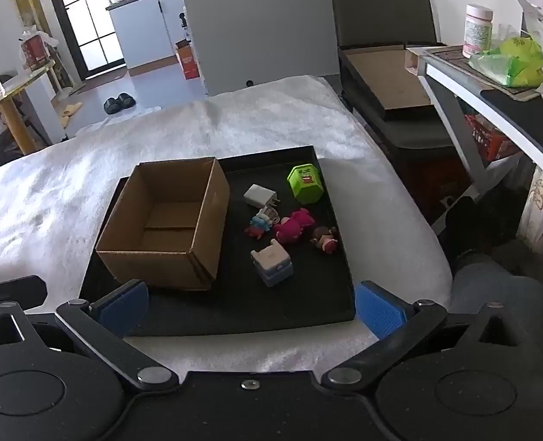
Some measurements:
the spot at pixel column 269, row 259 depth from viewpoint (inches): 17.0
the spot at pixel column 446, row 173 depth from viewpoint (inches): 30.9
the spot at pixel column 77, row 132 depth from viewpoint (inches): 77.8
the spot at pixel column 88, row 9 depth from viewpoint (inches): 94.0
